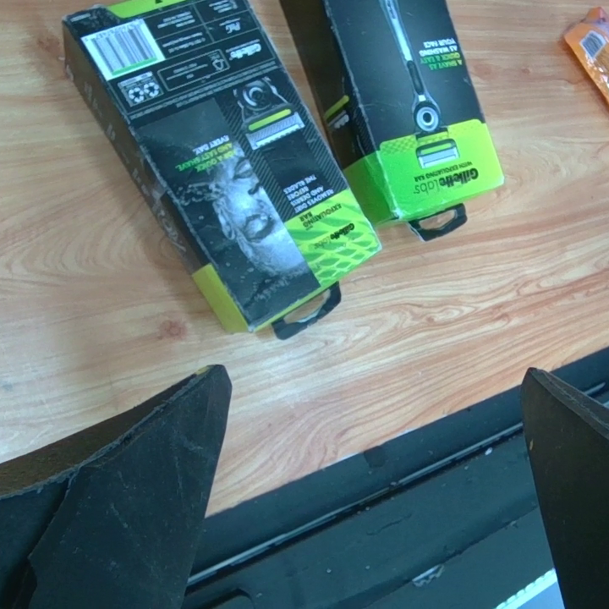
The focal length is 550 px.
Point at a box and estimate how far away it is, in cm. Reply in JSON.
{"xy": [176, 70], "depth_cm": 28.7}
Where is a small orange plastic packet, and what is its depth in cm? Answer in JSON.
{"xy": [596, 43], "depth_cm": 50.4}
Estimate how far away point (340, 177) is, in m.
0.33
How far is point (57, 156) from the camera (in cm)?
30.6
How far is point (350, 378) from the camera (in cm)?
38.5
